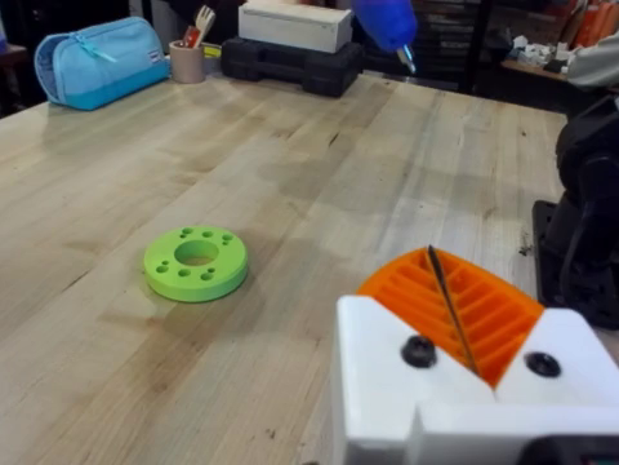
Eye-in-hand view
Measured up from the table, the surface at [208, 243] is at nineteen millimetres.
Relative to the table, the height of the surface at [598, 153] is one hundred thirty millimetres.
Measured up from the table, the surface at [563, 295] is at seventeen millimetres.
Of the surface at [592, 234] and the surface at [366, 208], the surface at [592, 234] is higher.
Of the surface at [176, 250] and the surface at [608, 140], the surface at [176, 250] is lower.
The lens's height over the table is two hundred seventy-nine millimetres.
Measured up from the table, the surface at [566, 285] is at twenty-four millimetres.
